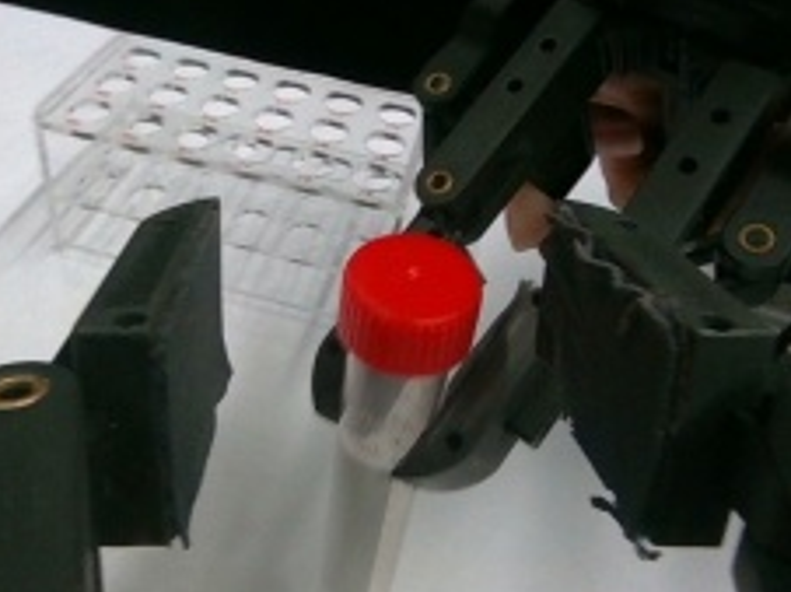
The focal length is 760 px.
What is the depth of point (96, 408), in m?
0.077
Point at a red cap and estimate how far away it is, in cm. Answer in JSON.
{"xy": [411, 299], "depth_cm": 11.1}
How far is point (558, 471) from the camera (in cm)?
28.3
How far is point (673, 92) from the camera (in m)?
0.161
